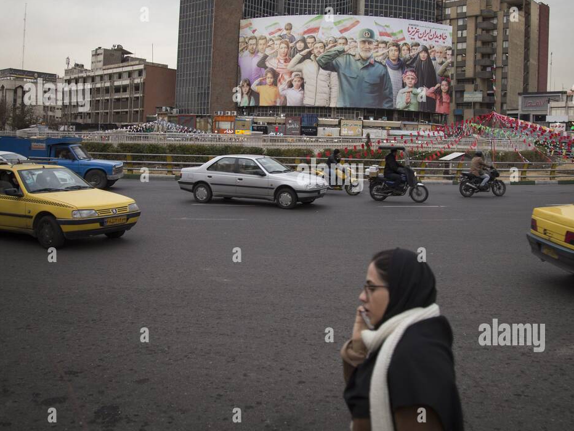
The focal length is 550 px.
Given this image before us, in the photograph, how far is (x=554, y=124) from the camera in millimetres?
57536

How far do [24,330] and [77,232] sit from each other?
13.8ft

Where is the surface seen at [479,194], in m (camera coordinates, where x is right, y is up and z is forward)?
(7.24, 0.79, 20.33)

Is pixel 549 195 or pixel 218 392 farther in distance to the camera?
pixel 549 195

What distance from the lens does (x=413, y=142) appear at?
37707mm

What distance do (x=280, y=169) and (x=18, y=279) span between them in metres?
9.63

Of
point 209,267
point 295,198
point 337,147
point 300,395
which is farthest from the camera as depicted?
point 337,147

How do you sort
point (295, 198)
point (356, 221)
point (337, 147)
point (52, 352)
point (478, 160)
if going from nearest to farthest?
1. point (52, 352)
2. point (356, 221)
3. point (295, 198)
4. point (478, 160)
5. point (337, 147)

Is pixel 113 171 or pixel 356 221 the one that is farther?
pixel 113 171

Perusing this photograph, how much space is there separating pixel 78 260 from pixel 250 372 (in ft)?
17.0

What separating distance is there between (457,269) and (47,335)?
5400 mm

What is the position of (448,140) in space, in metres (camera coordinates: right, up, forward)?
(11.34, 5.29, 38.13)

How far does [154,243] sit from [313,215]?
16.7 feet

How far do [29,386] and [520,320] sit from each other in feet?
14.8

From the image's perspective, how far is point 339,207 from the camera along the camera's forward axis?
16.0 meters

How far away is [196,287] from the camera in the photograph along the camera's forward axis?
23.1 ft

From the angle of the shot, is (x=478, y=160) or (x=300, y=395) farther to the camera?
(x=478, y=160)

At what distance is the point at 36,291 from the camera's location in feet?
22.4

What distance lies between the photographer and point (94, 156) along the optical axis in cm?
3326

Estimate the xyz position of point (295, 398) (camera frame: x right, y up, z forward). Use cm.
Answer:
(6, -129, 394)

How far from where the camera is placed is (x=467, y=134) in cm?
3938

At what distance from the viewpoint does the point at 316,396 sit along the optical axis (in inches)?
156

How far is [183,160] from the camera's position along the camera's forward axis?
99.9ft
